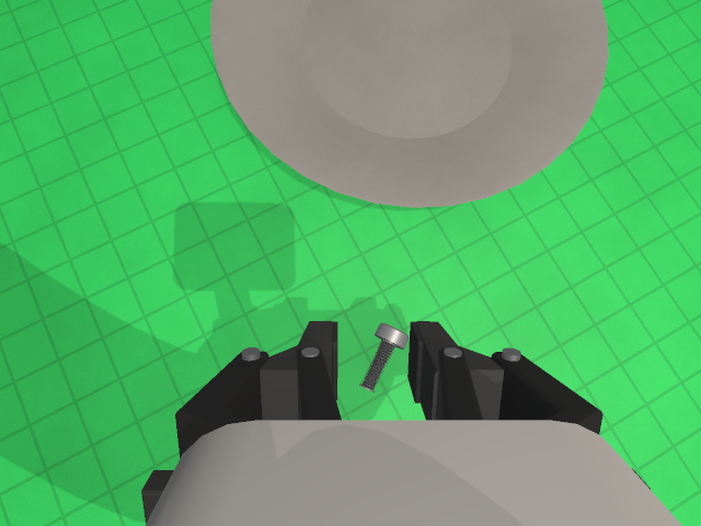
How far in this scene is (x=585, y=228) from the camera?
22.5 centimetres

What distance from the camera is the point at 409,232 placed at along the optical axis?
8.70 inches

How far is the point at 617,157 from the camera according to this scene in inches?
9.21

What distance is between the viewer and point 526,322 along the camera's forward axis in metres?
0.213

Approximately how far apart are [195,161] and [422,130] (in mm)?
120

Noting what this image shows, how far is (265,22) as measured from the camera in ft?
0.762

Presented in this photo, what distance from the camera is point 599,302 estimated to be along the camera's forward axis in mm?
216

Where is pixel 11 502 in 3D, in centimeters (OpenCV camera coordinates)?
(-14.8, 10.5, 18.9)

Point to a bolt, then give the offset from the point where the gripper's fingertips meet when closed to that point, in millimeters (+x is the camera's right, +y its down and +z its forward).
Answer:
(383, 350), offset (8, 12, 59)

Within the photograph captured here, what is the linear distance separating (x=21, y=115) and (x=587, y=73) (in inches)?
11.70

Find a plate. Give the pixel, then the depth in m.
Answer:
(412, 89), 0.234 m

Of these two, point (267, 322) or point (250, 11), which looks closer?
point (267, 322)

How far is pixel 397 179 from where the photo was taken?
8.29 inches

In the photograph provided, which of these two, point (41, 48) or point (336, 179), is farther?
point (41, 48)

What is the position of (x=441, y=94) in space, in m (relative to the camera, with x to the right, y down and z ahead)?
(0.050, -0.091, 0.234)

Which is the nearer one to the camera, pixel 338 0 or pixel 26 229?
pixel 26 229

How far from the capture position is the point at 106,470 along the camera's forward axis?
0.193m

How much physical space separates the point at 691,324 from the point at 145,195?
28.3cm

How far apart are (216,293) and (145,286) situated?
0.114 ft
